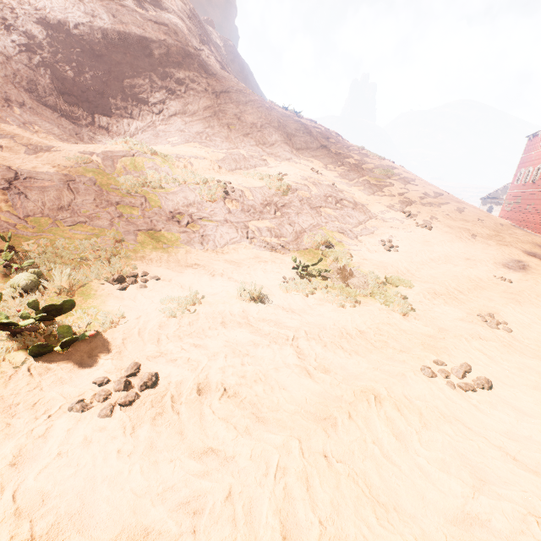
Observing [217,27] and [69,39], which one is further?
[217,27]

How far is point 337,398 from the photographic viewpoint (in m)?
3.02

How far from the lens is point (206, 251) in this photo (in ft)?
22.8

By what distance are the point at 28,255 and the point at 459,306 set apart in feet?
29.2

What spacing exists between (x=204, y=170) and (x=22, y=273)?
730cm

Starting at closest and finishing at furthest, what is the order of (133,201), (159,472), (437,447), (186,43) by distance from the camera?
(159,472)
(437,447)
(133,201)
(186,43)

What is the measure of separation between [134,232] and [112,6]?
15188mm

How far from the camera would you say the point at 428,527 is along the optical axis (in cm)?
191

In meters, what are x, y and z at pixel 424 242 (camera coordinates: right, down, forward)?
(5.61, -1.03, 9.84)

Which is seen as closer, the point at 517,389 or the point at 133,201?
the point at 517,389

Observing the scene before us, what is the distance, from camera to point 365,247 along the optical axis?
9117 millimetres

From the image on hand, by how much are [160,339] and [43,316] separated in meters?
1.29

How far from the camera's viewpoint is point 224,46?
5238 cm

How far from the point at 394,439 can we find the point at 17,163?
30.4 ft

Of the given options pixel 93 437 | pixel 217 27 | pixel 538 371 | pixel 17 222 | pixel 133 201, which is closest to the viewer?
pixel 93 437

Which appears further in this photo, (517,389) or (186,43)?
(186,43)

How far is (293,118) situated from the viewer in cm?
1723

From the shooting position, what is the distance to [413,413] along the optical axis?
9.56ft

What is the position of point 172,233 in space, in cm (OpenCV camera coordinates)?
(-257, -96, 705)

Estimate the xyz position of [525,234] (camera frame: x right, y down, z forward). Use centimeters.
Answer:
(1092, -154, 1159)

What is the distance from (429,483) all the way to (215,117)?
15.7 metres

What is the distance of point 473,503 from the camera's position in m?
2.12

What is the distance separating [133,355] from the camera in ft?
10.5
